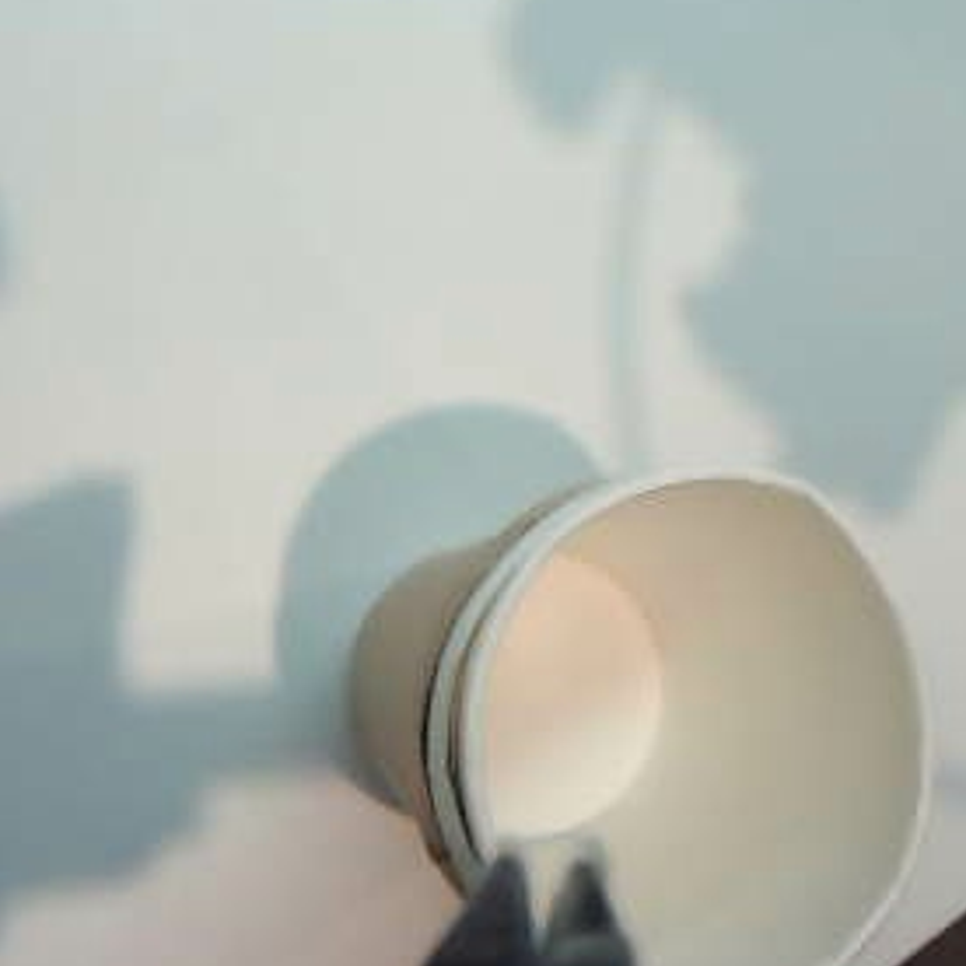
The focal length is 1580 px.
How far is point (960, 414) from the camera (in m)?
0.383
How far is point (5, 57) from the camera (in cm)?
30.4
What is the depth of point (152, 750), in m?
0.300
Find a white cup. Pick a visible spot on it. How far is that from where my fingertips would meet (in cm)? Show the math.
Where the fingertips would meet: pixel (539, 924), depth ≈ 9.5 cm
White cup: pixel (659, 670), depth ≈ 31.1 cm
Forward = object depth - fingertip depth = 31.1 - 9.5 = 21.6 cm
Right of the fingertips ≈ 0.2 cm
Down from the fingertips ≈ 3.7 cm
Straight-line distance = √(forward² + right² + down²) = √(21.6² + 0.2² + 3.7²) = 21.9 cm
